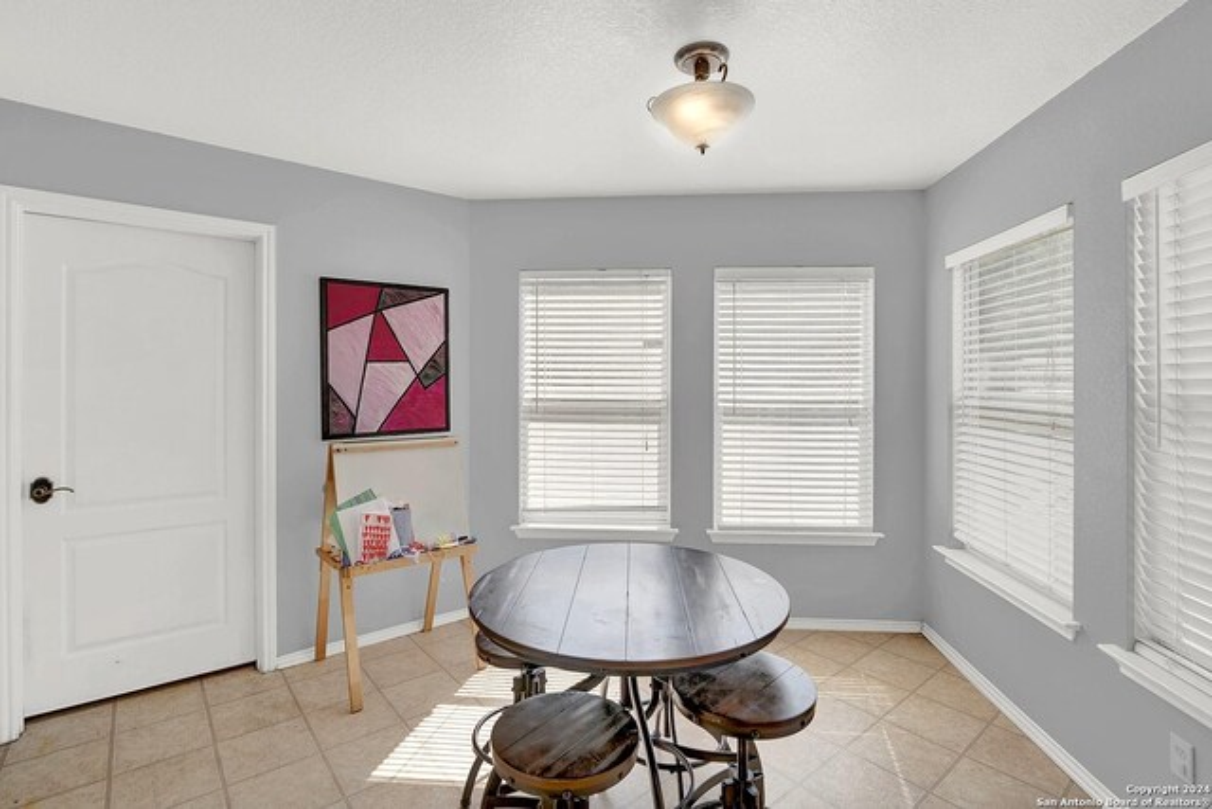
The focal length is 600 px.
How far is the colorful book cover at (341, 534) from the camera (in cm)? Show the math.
Opposite edges: (373, 490), (343, 561)
Physical size ~ 35.8 cm
Apparent size = sqrt((373 - 343)**2 + (561 - 490)**2) = 77 px
Distance = focal length * physical size / apparent size = 600 * 35.8 / 77 = 279.0 cm
